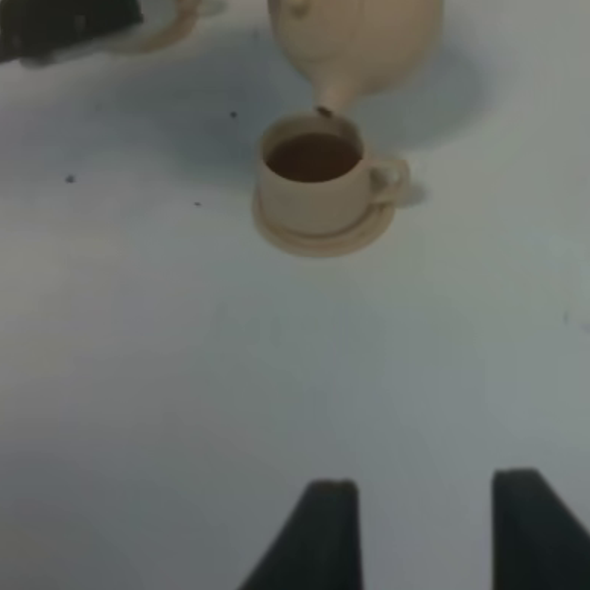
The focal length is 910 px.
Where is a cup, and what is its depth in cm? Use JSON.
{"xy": [321, 186], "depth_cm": 42.7}
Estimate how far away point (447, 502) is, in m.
0.373
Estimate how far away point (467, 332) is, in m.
0.428
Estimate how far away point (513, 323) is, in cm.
43.1
